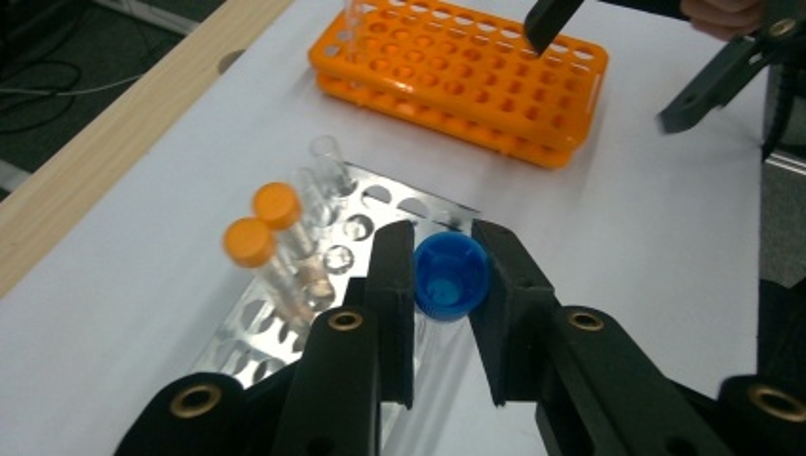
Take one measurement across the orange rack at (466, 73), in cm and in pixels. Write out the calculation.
Physical size ≈ 24.0 cm
Opposite edges: (324, 31), (591, 113)
Size in the image = √((591 - 324)² + (113 - 31)²) = 279 px
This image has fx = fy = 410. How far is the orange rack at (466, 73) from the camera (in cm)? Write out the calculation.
Distance from the camera = focal length × physical size / size in the image = 410 × 24.0 / 279 = 35.3 cm
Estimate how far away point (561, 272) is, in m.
0.312
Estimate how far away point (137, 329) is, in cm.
28.7
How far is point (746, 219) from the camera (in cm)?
33.6
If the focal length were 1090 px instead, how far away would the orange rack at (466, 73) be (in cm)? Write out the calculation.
Distance from the camera = focal length × physical size / size in the image = 1090 × 24.0 / 279 = 93.8 cm
